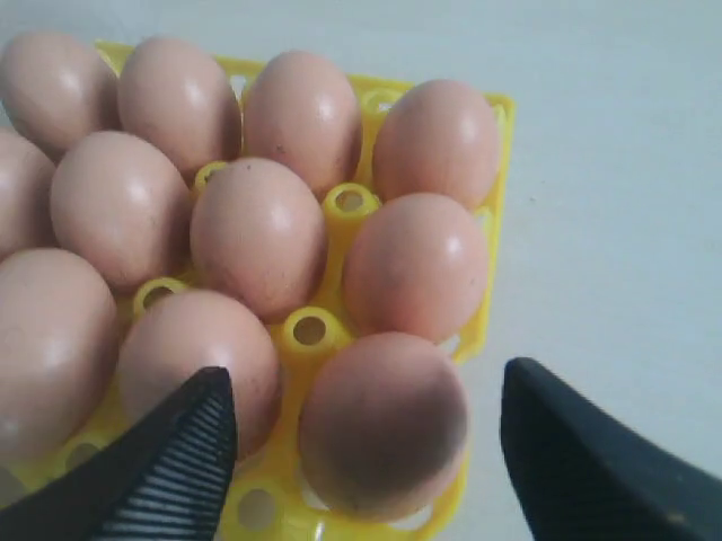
is the smooth brown egg at (384, 424) more distant from the lens than point (34, 457)
No.
ok so point (165, 23) and point (318, 339), which one is further away from the camera in this shot
Use a full sentence.
Out of point (165, 23) and point (318, 339), the one further from the camera is point (165, 23).
Point (486, 283) is less than 200 millimeters from camera, true?
Yes.
What distance is point (94, 142) from the camera at, in millimetres? A rough figure will do. Tell me briefly.
The z-distance from the camera to point (94, 142) is 165 millimeters.
Could you figure out which of point (318, 331) and point (607, 205) is farther away? Use a full sentence.
Of point (318, 331) and point (607, 205), the more distant from the viewpoint is point (607, 205).
How far apart are point (165, 23) and the smooth brown egg at (384, 424) in real space, point to point, in millimetres? A rough figure will do. Use a full sentence.
The direct distance between point (165, 23) and the smooth brown egg at (384, 424) works out to 281 millimeters.
Could you work out the distance between point (34, 457) and point (318, 331), in millimetres? A rough figure will do. Tell me briefly.
The distance from point (34, 457) to point (318, 331) is 80 millimeters.
Taking depth into account, what's the distance between point (607, 205) and point (318, 339), in millimetres? A rough figure will do. Use a full sentence.
Taking depth into account, point (607, 205) and point (318, 339) are 150 millimeters apart.
